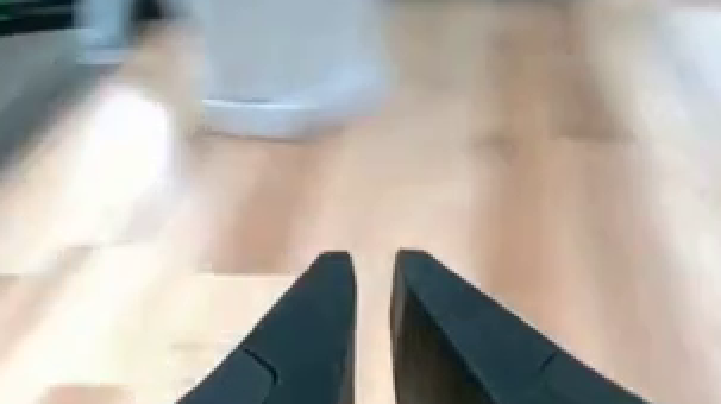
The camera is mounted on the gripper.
Input: Depth of the spot at (136, 117) from the viewer? Answer in centimeters. No need to be exact. Answer in JSON.
Output: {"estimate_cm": 56}
Input: Give the depth of the spot at (527, 36) relative to the camera. Answer in centimeters. No need to be exact. Answer in JSON.
Output: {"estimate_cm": 59}
Input: The spot at (191, 331) — depth? Answer in centimeters. No need to be exact. Answer in JSON.
Output: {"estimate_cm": 35}
Input: The spot at (208, 341) — depth? Answer in centimeters. No need to be exact. Answer in JSON.
Output: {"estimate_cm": 34}
Input: Depth to the spot at (410, 357), please. Answer in centimeters. No need to be exact. Answer in JSON.
Output: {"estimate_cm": 10}
Input: Camera distance of the spot at (479, 364)? Answer in centimeters. No need to be exact. Answer in JSON.
Output: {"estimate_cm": 7}
Input: I want to know how far the spot at (719, 402) is from the camera. Answer in centimeters. No need to be exact. Answer in JSON.
Output: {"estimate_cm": 28}
